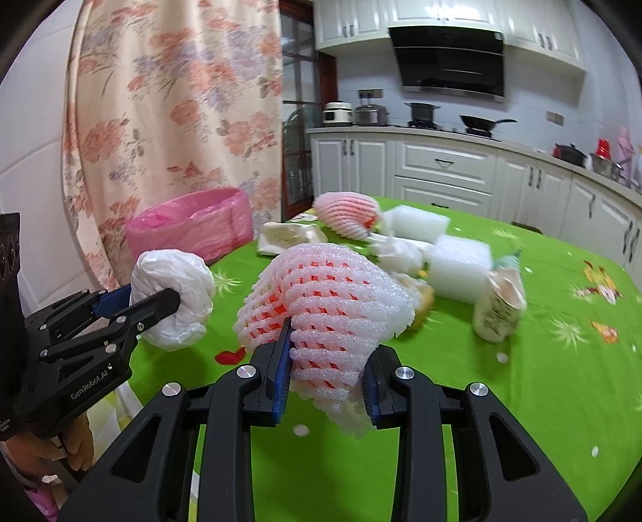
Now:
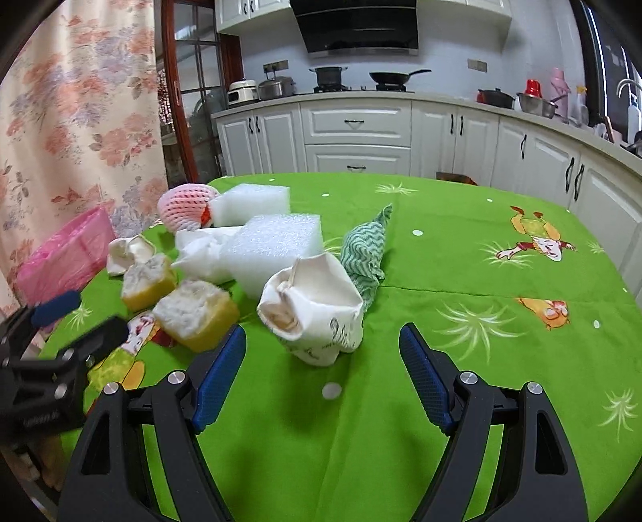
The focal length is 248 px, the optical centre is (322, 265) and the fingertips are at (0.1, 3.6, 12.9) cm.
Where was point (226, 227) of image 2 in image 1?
[399, 238]
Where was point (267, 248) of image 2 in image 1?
[461, 259]
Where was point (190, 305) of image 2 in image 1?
[405, 289]
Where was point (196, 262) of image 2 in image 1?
[401, 259]
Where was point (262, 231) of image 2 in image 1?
[451, 246]
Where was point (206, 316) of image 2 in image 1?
[421, 299]
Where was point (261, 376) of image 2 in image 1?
[459, 346]
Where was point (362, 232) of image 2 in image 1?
[509, 261]
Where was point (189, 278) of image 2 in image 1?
[393, 270]
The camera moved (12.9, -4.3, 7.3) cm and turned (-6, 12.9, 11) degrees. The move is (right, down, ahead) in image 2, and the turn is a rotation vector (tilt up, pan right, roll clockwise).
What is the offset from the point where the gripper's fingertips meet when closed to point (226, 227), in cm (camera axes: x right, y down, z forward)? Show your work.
Same point in image 1: (399, 238)
Lens distortion: too large to triangulate
Depth by eye: about 26.7 cm
Right of the camera: about -11.0 cm
Down from the camera: about -4.3 cm
Offset = (right, down, depth) - fingertips = (-11.0, -4.3, 26.7) - (0.1, 3.6, 12.9) = (-11.1, -7.9, 13.8) cm
Between the fingers? no
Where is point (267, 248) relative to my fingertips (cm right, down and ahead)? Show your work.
Same point in image 1: (461, 259)
Lens distortion: too large to triangulate
Depth by eye: about 17.5 cm
Right of the camera = (x - centre x) * depth / focal length = (267 - 322) * 17.5 / 248 = -3.9 cm
Down from the camera = (y - centre y) * depth / focal length = (248 - 265) * 17.5 / 248 = -1.2 cm
Offset = (right, down, depth) - fingertips = (-3.9, -1.2, 17.5) - (0.1, 3.6, 12.9) = (-4.0, -4.8, 4.6) cm
Between the fingers? no
